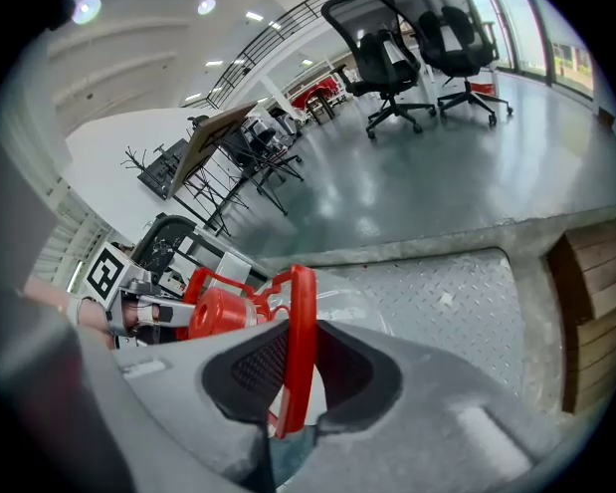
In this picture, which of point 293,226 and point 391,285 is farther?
point 293,226

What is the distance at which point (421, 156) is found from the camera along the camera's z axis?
1.927ft

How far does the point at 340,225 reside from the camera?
648 mm

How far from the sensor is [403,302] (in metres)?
0.440

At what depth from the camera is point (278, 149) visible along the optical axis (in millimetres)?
2510

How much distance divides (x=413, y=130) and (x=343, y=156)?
54.9 centimetres

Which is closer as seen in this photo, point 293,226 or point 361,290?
point 361,290

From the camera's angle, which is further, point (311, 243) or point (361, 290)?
point (311, 243)

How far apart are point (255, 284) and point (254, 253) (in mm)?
220

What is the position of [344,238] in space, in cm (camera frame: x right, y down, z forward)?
(14.8, -3.2, 59.5)

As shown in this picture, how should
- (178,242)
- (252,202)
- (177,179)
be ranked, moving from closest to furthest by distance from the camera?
(178,242) < (177,179) < (252,202)

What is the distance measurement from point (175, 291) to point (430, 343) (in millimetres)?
1838

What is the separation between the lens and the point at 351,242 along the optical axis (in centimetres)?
56.6

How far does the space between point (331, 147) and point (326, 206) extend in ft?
3.114

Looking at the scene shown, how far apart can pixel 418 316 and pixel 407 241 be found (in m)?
0.242

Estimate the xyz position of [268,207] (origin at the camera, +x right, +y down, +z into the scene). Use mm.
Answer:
(-356, -347, 1291)

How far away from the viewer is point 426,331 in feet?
1.152

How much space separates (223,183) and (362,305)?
11.636 ft

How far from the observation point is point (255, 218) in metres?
1.324

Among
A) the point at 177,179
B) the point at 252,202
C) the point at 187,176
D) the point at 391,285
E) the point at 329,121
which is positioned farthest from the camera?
the point at 329,121

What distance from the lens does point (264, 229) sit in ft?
3.535

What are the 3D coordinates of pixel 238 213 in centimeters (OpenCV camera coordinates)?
(-89.8, -42.1, 180.5)

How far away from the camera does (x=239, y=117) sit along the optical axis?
0.775 m
